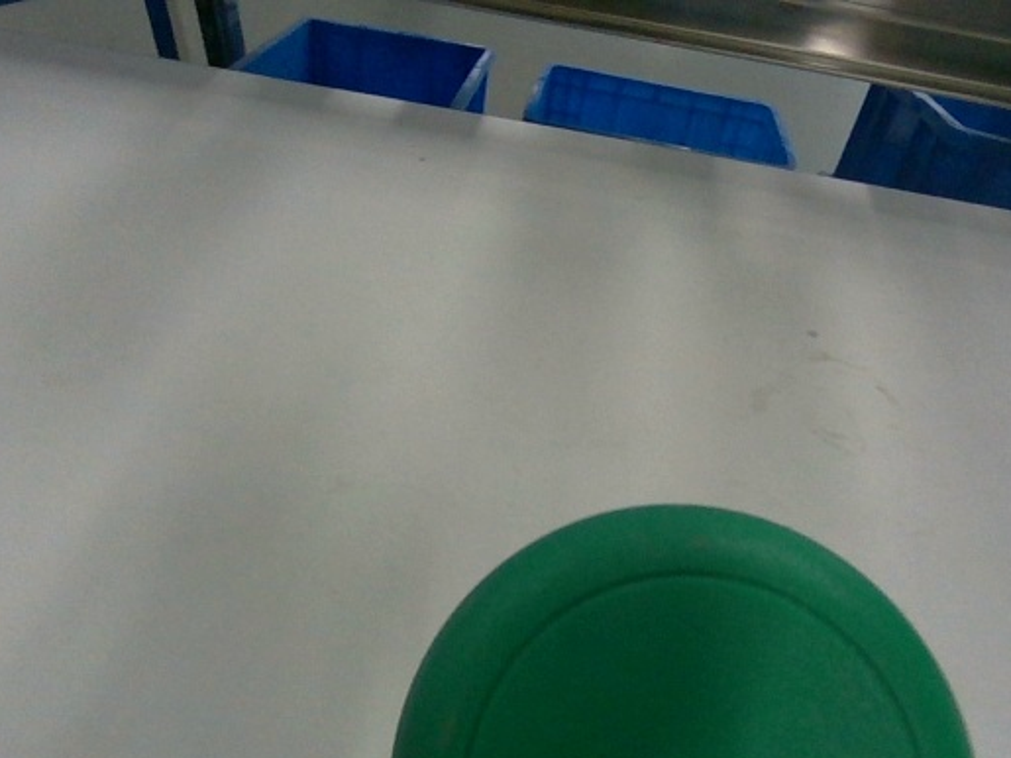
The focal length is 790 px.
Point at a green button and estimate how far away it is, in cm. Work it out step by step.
Pixel: (686, 733)
Edges: (399, 723), (964, 723)
Apparent size = 964 − 399 = 565 px
True size ≈ 5.2 cm
Depth = focal length × true size / apparent size = 790 × 5.2 / 565 = 7.3 cm
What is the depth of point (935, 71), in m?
0.44
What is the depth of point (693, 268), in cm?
44.9
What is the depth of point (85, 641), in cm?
26.6
